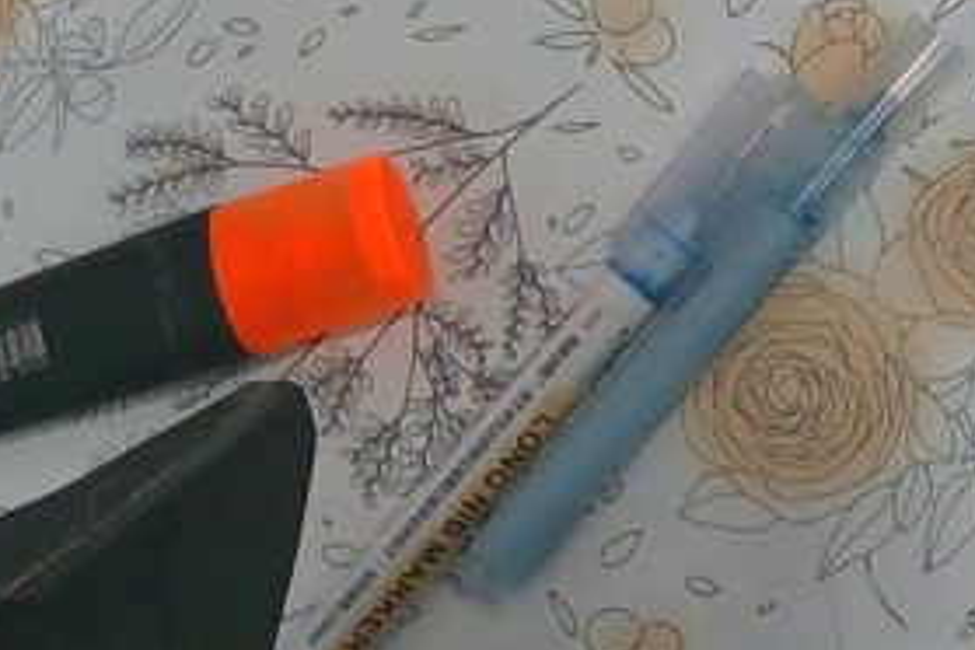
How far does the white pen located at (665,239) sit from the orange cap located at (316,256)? That's roughly 58 mm.
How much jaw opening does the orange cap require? I'd estimate 35 mm.
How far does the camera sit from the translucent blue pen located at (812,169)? Looks like 221 mm.
